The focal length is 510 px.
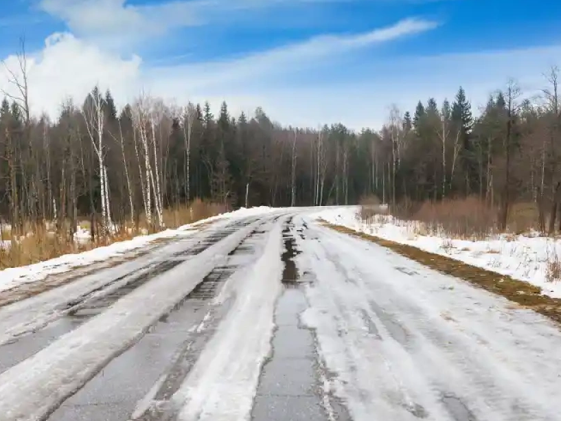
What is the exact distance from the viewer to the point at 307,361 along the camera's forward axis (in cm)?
432

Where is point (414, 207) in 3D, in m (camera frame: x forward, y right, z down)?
(37.59, 9.51, -0.17)

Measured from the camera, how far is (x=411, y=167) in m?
65.3

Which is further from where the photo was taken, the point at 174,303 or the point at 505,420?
the point at 174,303

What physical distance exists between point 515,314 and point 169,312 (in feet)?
13.5

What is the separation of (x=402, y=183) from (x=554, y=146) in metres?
44.0

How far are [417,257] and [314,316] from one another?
274 inches

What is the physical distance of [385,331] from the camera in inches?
210

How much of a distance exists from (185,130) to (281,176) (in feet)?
74.9

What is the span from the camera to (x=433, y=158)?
61537 millimetres

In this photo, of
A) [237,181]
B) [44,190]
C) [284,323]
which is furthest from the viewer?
[237,181]

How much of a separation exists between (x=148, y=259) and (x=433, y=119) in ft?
201

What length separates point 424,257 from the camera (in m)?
12.4

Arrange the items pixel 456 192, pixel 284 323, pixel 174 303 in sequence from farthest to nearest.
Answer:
pixel 456 192 > pixel 174 303 > pixel 284 323

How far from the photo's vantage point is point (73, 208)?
17953mm

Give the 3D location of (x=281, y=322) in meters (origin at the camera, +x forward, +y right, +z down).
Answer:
(5.70, 0.01, 1.26)

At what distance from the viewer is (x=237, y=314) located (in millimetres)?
6039

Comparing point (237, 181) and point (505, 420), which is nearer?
point (505, 420)

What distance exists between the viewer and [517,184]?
4544 cm

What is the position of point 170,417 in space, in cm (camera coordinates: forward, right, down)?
(306, -68, 129)

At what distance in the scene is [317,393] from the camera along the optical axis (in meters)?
3.58

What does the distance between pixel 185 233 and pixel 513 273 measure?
51.2 feet

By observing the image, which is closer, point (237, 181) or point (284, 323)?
point (284, 323)
